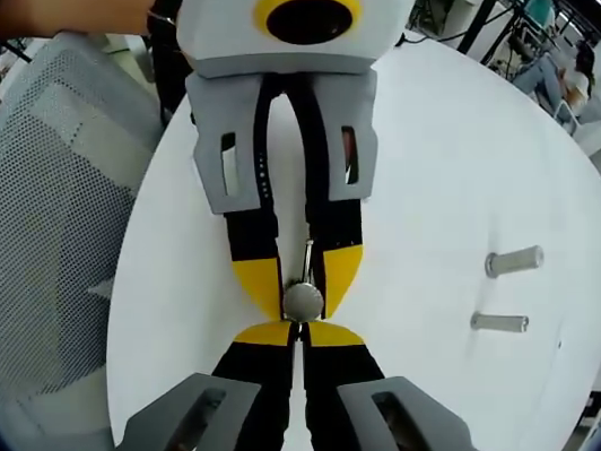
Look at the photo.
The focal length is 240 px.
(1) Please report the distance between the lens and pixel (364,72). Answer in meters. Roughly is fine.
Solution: 0.09 m from the camera.
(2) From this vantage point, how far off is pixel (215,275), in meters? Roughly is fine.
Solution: Close to 0.17 m.
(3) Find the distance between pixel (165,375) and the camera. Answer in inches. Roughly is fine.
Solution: That's 6 in.
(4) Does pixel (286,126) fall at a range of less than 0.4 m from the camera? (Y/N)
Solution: Y
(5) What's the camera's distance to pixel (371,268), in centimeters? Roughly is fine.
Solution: 18 cm, roughly.
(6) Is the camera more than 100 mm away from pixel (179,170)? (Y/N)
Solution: Y
